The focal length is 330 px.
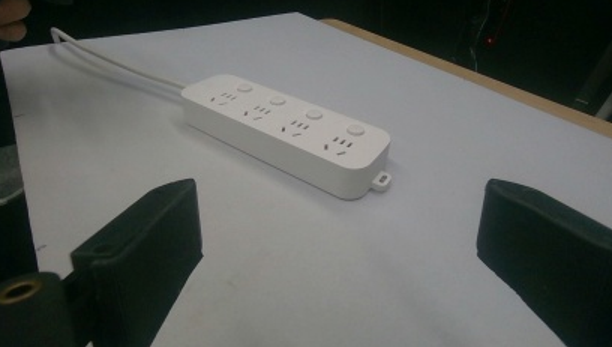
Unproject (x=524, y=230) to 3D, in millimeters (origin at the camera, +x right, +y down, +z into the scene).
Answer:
(53, 14, 80)

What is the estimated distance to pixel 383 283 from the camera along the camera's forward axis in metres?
0.198

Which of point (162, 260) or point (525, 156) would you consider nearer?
point (162, 260)

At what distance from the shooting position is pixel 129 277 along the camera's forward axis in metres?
0.063

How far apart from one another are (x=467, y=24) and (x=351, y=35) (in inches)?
78.90

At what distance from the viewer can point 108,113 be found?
326 millimetres

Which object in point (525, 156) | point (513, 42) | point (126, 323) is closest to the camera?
point (126, 323)

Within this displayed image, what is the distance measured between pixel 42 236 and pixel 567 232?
0.866ft

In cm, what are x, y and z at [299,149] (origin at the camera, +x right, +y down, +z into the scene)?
(-0.5, -1.8, 25.0)

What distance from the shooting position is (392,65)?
19.19 inches

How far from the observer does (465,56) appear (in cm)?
227.0

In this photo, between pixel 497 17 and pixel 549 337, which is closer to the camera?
pixel 549 337

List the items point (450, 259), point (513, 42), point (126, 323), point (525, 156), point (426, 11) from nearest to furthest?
point (126, 323), point (450, 259), point (525, 156), point (513, 42), point (426, 11)

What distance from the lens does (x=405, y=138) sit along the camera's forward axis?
12.90 inches

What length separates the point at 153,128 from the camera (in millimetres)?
312

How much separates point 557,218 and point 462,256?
0.158m

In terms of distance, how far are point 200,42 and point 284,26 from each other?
0.181m

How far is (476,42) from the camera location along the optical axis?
2205 mm

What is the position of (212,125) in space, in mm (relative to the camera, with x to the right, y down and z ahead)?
(-86, -44, 298)

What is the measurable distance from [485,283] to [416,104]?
0.242 metres

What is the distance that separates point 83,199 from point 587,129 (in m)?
0.504

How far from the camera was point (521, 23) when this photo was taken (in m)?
1.935

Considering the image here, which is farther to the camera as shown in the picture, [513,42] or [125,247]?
[513,42]
